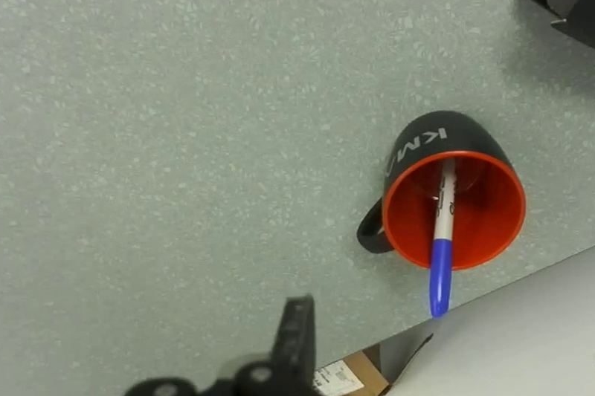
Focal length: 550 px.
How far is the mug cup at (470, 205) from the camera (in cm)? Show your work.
Actual span ~ 9.3 cm
Edge pixels: (385, 169), (520, 226)
Span in the image = sqrt((520 - 385)**2 + (226 - 169)**2) = 147 px
Depth = focal length * actual span / span in the image = 550 * 9.3 / 147 = 34.8 cm
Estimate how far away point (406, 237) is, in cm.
37.0
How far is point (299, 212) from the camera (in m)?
0.446
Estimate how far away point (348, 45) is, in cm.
36.5
